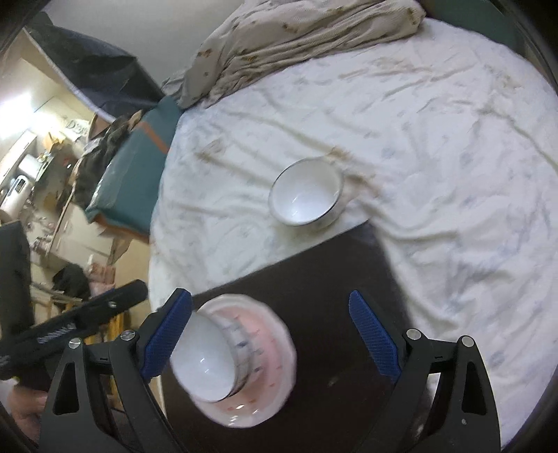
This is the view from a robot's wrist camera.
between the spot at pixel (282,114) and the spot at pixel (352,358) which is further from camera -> Probably the spot at pixel (282,114).
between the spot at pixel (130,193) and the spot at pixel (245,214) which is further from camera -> Probably the spot at pixel (130,193).
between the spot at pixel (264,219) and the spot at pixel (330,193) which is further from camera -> Probably the spot at pixel (264,219).
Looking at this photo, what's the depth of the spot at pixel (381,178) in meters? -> It's roughly 0.282 m from the lens.
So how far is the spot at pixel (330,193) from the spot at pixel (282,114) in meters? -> About 0.284 m apart.
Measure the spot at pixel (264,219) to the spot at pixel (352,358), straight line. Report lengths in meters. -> Close to 0.271 m.
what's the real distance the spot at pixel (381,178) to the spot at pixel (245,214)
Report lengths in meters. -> That's roughly 0.258 m.
